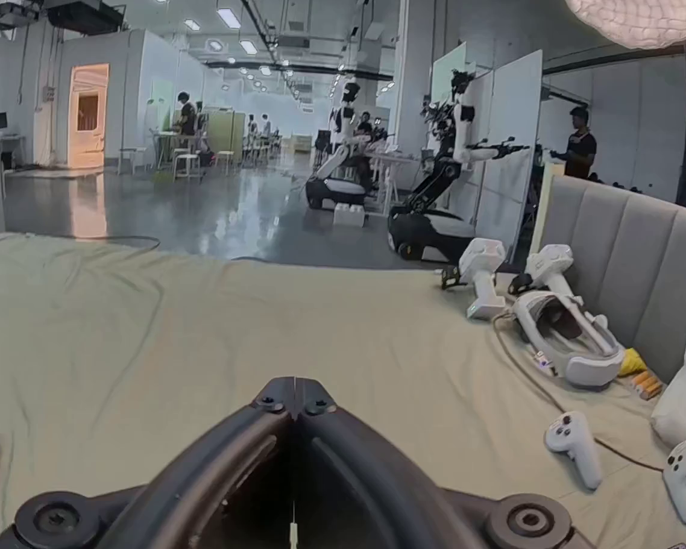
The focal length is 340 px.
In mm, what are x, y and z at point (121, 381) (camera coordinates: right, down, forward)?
(-321, 170, 425)

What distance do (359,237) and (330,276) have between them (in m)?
2.283

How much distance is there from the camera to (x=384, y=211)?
380.1cm

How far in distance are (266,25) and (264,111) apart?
222.3cm

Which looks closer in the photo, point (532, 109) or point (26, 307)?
point (26, 307)

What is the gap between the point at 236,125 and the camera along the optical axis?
5.980 meters

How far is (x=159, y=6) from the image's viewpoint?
4.941 metres

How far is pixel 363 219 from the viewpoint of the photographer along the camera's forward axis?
3.470m

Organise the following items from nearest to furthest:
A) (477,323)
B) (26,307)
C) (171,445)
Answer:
(171,445) → (26,307) → (477,323)

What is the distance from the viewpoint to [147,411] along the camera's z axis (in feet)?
1.283

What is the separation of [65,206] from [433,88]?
4891 mm

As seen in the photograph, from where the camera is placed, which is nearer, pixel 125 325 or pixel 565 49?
pixel 125 325

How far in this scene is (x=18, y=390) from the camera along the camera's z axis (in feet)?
1.071

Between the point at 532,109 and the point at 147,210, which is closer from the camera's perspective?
the point at 532,109

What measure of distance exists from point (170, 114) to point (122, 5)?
2704mm

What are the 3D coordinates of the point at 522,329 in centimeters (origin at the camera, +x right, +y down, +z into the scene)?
(43.3, 14.0, 75.7)

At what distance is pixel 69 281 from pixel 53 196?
13.536ft

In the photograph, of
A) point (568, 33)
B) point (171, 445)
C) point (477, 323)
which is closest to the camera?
point (171, 445)

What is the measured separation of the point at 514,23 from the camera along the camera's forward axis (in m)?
5.437

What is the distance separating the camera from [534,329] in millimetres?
650

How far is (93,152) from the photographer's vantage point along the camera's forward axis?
5.542 m

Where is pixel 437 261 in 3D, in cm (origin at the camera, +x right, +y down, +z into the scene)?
(74.6, -9.3, 263.9)

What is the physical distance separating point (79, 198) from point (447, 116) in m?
4.181
